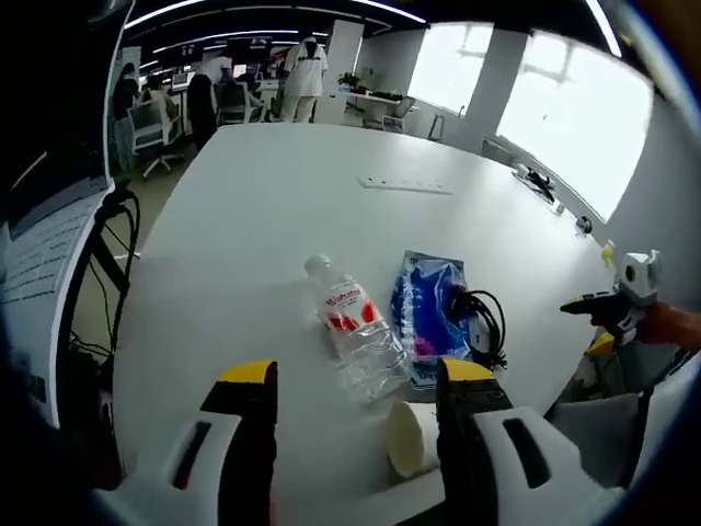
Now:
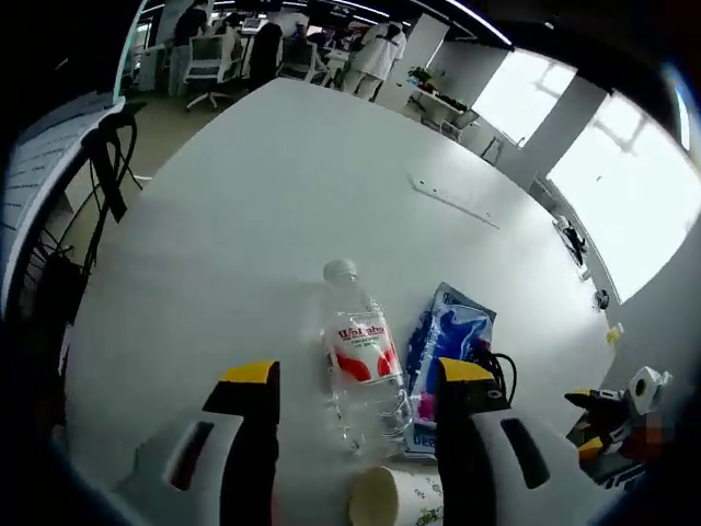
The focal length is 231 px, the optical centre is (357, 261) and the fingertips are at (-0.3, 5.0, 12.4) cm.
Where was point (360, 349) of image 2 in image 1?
[345, 308]
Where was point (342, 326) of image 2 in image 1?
[327, 296]
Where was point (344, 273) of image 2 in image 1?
[319, 263]
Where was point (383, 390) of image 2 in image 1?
[374, 336]
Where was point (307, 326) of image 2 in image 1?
[304, 313]
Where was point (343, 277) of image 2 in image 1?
[319, 267]
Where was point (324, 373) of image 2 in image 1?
[329, 342]
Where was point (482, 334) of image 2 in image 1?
[453, 280]
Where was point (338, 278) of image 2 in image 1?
[316, 269]
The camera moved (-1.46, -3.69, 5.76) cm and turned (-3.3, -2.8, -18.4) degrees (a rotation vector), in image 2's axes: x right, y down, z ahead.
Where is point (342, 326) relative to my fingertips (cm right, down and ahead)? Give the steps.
In image 1: (327, 296)
Lens distortion: small
Without the rotation = (327, 296) rotated by (3.3, 2.8, 18.4) degrees = (331, 273)
Disparity in y = 273 − 326 = -53 px
Pixels from centre = 273 − 261 = 12 px
Depth = (focal length × move down − pixels from centre × move ahead) ÷ disparity = (231 × (-3.69) − 12 × 5.76) ÷ (-53) = (-852.39 − 69.12) ÷ (-53) = -921.51 ÷ (-53) = 17.4 cm
Right of the camera = (x − centre x) × depth ÷ focal length = (342 − 357) × 17.4 ÷ 231 = -1.1 cm
Down from the camera = (y − centre y) × depth ÷ focal length = (326 − 261) × 17.4 ÷ 231 = 4.9 cm
From the fingertips = (right, down, depth) − fingertips = (-1.1, 4.9, 17.4) − (-0.3, 5.0, 12.4) = (-0.8, -0.1, 5.0) cm
Between the fingers? no
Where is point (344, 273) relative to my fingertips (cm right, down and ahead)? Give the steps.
In image 1: (319, 263)
Lens distortion: small
Without the rotation = (319, 263) rotated by (3.3, 2.8, 18.4) degrees = (334, 240)
Disparity in y = 240 − 273 = -33 px
Pixels from centre = 240 − 261 = -21 px
Depth = (focal length × move down − pixels from centre × move ahead) ÷ disparity = (231 × (-3.69) − (-21) × 5.76) ÷ (-33) = (-852.39 − (-120.96)) ÷ (-33) = -731.43 ÷ (-33) = 22.2 cm
Right of the camera = (x − centre x) × depth ÷ focal length = (344 − 357) × 22.2 ÷ 231 = -1.2 cm
Down from the camera = (y − centre y) × depth ÷ focal length = (273 − 261) × 22.2 ÷ 231 = 1.2 cm
From the fingertips = (right, down, depth) − fingertips = (-1.2, 1.2, 22.2) − (-0.3, 5.0, 12.4) = (-0.9, -3.8, 9.8) cm
Between the fingers? no
